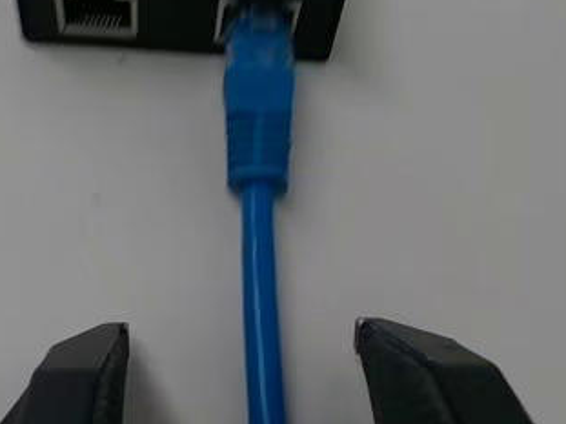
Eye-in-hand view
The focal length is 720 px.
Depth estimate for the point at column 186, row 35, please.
Around 133 millimeters

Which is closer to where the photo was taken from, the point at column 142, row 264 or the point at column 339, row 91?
The point at column 142, row 264

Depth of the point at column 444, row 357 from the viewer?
Around 79 millimeters

